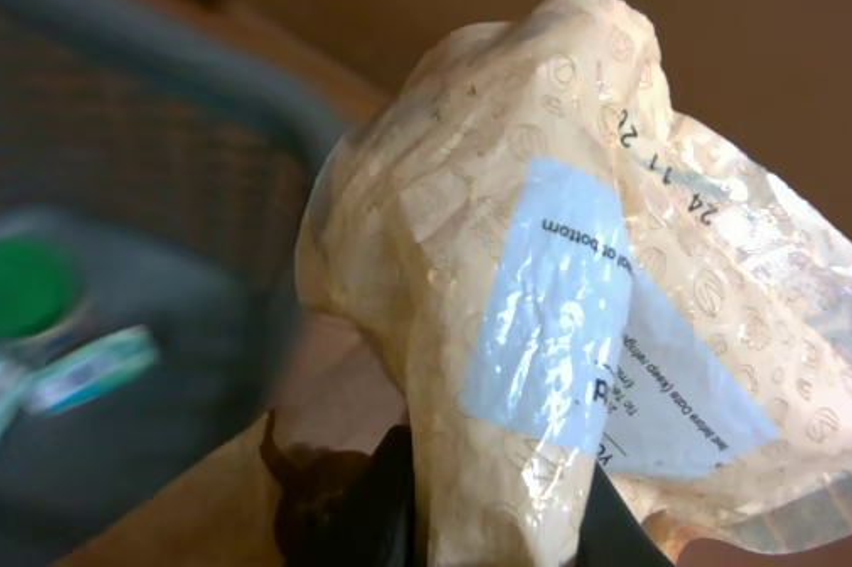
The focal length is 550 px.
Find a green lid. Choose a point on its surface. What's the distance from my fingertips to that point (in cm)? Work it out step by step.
Where the fingertips would meet: at (474, 458), depth ~ 9.5 cm
Green lid: at (14, 280), depth ~ 35.3 cm
Forward = object depth - fingertip depth = 35.3 - 9.5 = 25.8 cm
Right of the fingertips ~ -30.3 cm
Down from the fingertips ~ -2.3 cm
Total distance = sqrt(forward**2 + right**2 + down**2) = sqrt(25.8**2 + (-30.3)**2 + (-2.3)**2) = 39.9 cm
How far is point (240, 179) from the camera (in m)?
0.351
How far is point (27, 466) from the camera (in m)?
0.386
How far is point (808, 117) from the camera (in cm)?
48.1
